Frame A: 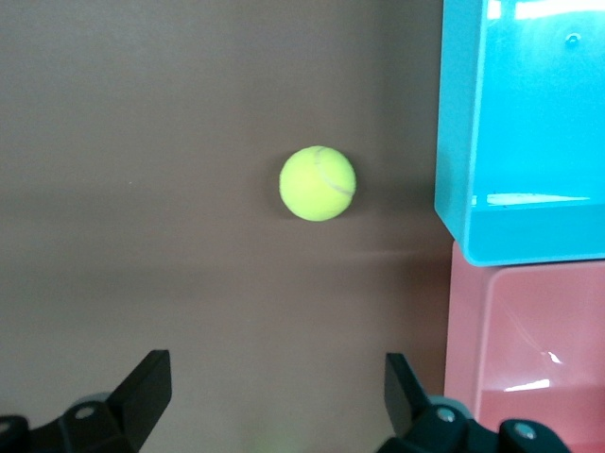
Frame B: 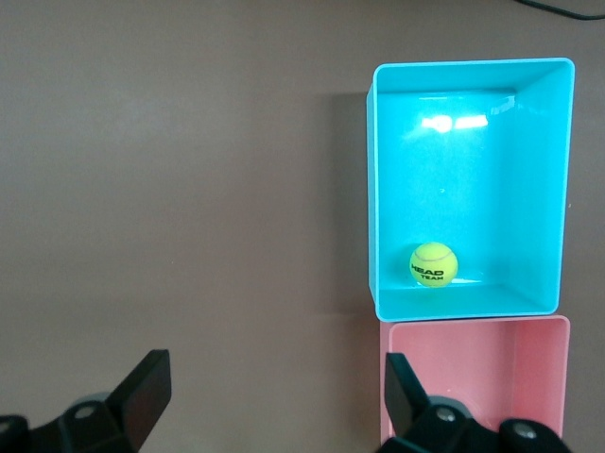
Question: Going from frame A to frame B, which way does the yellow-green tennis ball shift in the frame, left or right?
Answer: right

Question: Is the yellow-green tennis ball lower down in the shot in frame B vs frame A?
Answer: yes

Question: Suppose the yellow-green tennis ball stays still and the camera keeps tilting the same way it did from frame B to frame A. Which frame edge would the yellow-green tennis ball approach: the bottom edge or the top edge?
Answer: the top edge

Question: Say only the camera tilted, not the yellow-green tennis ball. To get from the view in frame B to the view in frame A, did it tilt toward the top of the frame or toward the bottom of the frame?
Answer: toward the bottom of the frame

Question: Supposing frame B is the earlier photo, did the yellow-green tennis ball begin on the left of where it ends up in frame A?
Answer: no

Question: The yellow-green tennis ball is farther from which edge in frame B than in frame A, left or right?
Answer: left

